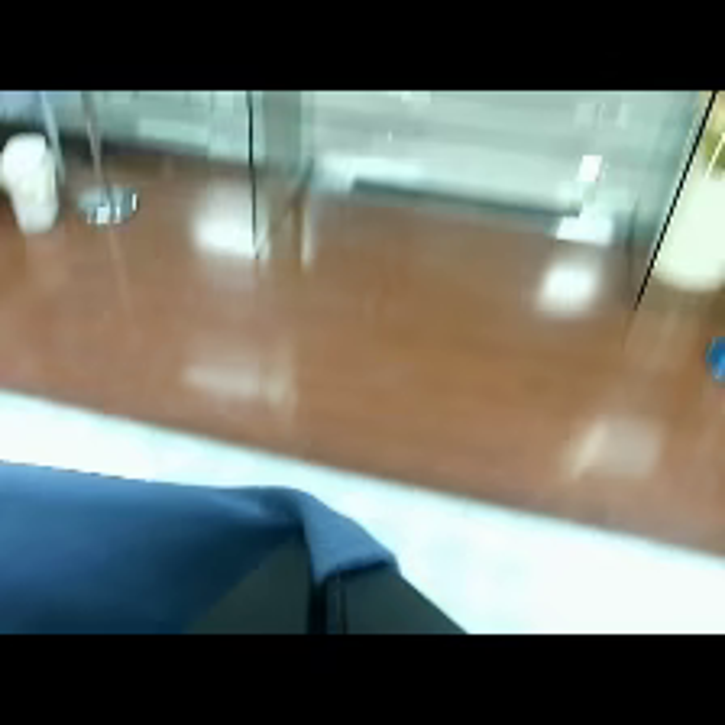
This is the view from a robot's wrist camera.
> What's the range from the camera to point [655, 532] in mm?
845mm
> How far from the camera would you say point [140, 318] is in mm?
1117mm
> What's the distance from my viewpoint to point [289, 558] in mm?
169mm
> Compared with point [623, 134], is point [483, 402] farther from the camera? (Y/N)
N
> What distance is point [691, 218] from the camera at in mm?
1137mm
